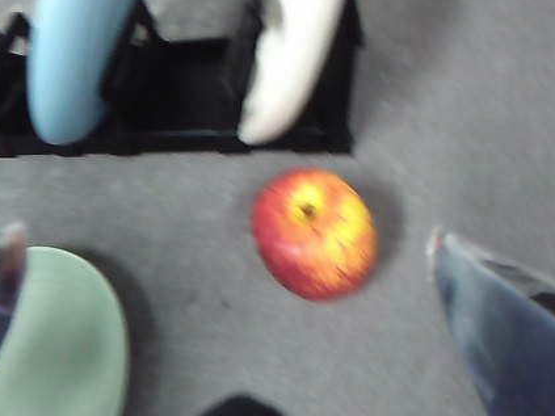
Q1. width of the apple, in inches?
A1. 2.6 inches

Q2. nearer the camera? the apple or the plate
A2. the apple

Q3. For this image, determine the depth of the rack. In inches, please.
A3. 20.1 inches

